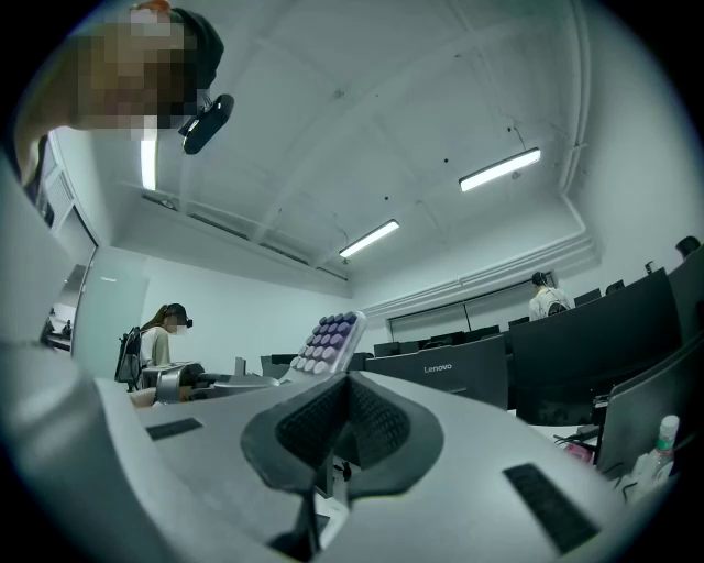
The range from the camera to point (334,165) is 2.02 m.
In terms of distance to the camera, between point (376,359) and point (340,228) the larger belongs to point (340,228).
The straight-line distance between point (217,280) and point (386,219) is 3.12 m.
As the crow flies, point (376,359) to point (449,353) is 0.27 m.
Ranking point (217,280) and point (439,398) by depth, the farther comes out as point (217,280).
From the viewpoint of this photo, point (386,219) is 2.90 m away.
